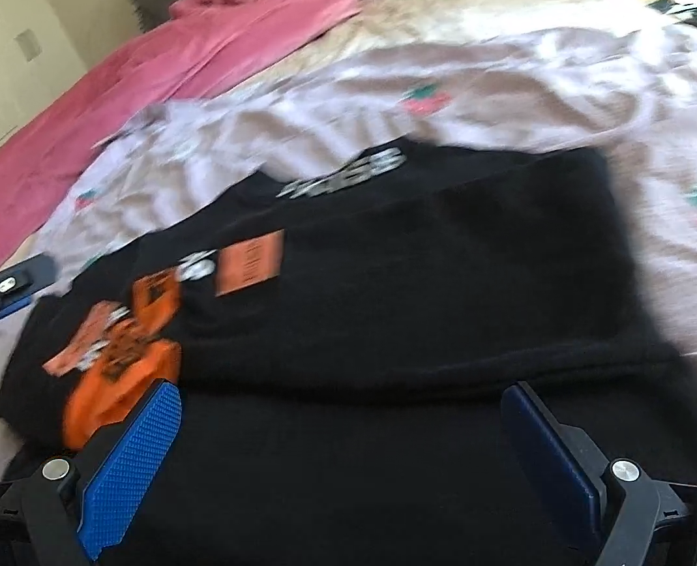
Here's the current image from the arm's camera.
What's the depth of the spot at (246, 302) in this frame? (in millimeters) about 238 millimeters
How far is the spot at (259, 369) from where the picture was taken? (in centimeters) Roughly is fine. about 19 centimeters
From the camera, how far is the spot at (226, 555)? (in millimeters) about 132 millimeters
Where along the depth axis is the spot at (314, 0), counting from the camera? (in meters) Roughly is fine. about 0.85 meters
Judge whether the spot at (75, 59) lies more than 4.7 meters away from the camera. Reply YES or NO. NO
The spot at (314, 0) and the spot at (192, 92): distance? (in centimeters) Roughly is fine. about 42 centimeters
